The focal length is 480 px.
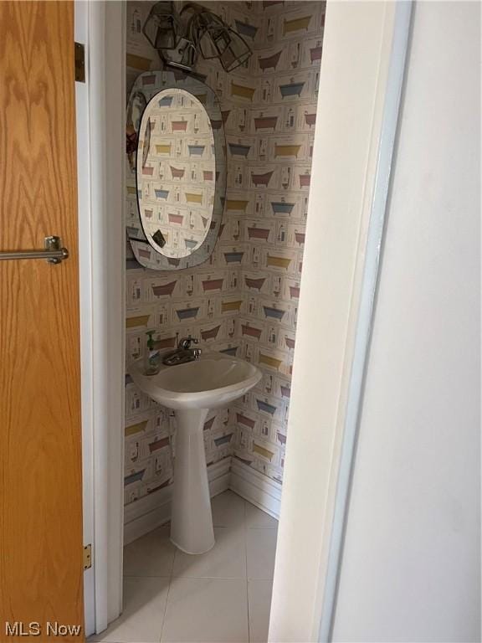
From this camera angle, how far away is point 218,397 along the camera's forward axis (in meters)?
1.83

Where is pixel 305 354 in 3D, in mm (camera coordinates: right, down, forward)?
(68, 35, 502)

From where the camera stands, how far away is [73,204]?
1286mm

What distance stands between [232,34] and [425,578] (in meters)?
2.10

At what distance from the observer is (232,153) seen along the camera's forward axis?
2145 millimetres

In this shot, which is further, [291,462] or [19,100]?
[19,100]

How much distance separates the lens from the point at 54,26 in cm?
116

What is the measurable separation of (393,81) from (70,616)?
1.75 meters

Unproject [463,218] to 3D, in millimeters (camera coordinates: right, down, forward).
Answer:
(172, -79, 372)

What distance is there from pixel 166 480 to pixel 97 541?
698 mm

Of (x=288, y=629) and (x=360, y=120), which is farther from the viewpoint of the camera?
(x=288, y=629)

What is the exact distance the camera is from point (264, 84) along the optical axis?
2096 millimetres

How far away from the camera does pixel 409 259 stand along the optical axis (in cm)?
41

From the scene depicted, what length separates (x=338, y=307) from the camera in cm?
46

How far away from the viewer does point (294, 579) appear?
1.82 ft

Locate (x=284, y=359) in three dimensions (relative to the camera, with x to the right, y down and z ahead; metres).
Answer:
(0.20, 0.18, 2.23)

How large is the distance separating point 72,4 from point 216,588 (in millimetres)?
2000

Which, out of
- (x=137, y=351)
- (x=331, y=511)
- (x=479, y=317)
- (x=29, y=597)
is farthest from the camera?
(x=137, y=351)

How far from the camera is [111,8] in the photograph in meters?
1.25

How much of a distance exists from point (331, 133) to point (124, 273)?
1124 mm

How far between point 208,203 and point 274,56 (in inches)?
26.7

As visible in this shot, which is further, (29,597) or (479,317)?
(29,597)

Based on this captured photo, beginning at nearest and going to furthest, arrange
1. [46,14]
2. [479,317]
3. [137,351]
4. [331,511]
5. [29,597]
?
[479,317], [331,511], [46,14], [29,597], [137,351]
